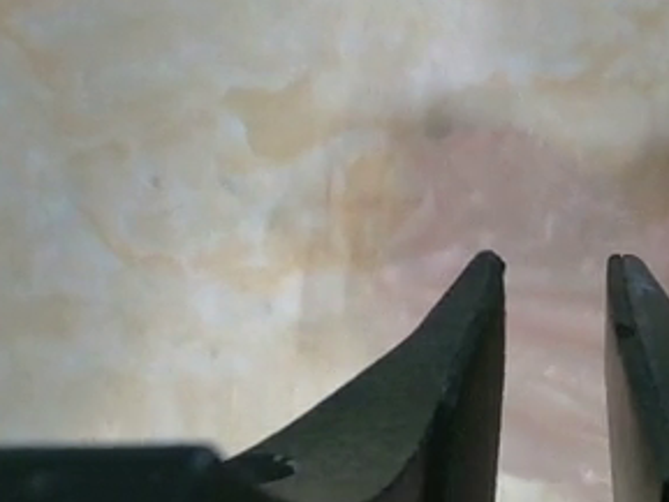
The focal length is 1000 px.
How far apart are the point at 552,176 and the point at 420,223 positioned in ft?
0.179

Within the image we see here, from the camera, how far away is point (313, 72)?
35.2 centimetres

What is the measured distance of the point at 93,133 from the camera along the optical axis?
13.44 inches

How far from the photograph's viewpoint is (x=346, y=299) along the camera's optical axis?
36.7 cm

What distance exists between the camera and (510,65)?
1.201 feet

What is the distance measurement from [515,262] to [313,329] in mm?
79

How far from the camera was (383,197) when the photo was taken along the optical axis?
0.364m

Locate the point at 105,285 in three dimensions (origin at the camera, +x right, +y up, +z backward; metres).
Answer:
(-0.071, -0.010, -0.350)

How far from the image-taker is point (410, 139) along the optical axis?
363 mm

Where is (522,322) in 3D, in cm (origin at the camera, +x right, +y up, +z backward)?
(7.0, -2.7, -37.4)

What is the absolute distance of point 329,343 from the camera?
368 mm

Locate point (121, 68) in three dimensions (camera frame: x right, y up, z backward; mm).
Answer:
(-67, 60, -339)

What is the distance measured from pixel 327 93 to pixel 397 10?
0.127 ft

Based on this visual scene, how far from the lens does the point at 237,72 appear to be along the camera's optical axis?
34.7 cm

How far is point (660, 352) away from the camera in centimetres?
10.0

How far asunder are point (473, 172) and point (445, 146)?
0.015m

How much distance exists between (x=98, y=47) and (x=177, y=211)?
0.192 ft

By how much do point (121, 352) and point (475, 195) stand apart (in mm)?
132
